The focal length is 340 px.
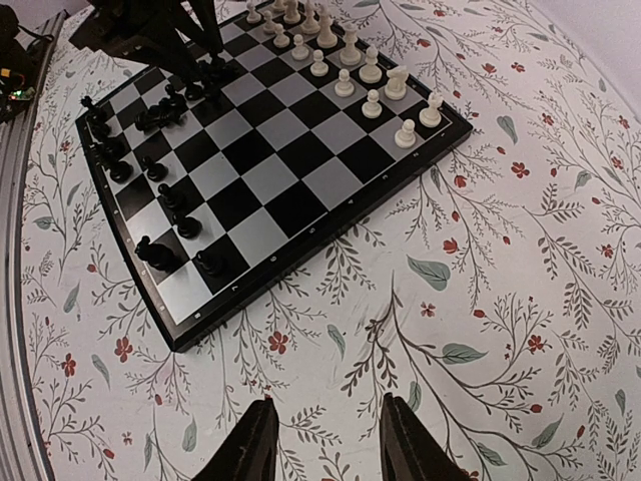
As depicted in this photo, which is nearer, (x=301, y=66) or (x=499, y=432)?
(x=499, y=432)

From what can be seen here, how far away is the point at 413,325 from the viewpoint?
0.217 m

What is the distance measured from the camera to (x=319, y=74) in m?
0.274

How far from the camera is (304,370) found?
0.211 metres

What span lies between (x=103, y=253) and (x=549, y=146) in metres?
0.407

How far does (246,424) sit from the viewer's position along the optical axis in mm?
77

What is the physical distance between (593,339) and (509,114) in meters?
0.211

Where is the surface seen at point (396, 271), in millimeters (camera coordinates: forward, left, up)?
(231, -51, -23)

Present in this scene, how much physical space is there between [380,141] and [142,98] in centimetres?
23.4

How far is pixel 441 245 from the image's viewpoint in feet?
0.771

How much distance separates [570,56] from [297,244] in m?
0.408

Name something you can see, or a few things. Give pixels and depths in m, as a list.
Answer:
- board [270,180]: 0.242 m

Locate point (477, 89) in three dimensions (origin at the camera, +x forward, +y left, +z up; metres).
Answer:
(0.286, -0.150, 0.143)

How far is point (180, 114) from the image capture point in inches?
10.75

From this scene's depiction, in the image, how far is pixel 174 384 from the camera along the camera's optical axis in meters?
0.211

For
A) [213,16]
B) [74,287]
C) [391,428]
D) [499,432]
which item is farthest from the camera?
[74,287]

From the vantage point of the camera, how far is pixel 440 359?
207mm

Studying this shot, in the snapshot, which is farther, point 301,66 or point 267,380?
point 301,66
